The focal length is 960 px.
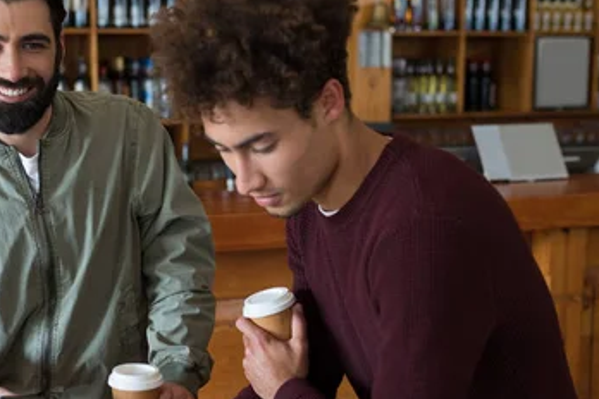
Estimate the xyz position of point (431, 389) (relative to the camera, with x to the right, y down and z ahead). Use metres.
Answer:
(0.15, 0.21, 1.09)

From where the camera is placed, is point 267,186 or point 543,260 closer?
point 267,186

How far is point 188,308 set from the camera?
1788 mm

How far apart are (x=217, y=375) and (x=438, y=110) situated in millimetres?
3810

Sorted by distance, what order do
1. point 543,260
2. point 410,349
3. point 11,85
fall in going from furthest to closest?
1. point 543,260
2. point 11,85
3. point 410,349

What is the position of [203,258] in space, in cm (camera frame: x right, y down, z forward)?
(-19, 12, 188)

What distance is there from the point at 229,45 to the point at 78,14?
420cm

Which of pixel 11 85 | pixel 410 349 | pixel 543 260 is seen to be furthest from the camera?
pixel 543 260

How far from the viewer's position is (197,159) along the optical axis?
558 cm

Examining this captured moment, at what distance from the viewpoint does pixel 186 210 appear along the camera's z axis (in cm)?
186

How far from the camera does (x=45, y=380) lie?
172 centimetres

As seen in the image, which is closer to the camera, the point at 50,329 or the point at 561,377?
the point at 561,377

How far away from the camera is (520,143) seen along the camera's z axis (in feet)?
10.6

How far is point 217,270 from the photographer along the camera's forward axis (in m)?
2.56

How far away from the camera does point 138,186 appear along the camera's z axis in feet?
5.95

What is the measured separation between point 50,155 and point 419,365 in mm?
911

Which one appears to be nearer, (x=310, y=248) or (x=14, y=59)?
(x=310, y=248)

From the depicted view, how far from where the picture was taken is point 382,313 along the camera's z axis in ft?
3.70

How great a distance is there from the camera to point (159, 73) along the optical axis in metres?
1.20

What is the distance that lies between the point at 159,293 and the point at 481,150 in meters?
1.62

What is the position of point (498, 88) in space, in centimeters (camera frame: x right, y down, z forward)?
(131, -73, 638)

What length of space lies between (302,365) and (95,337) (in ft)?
2.00

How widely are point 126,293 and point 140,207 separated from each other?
0.17 meters
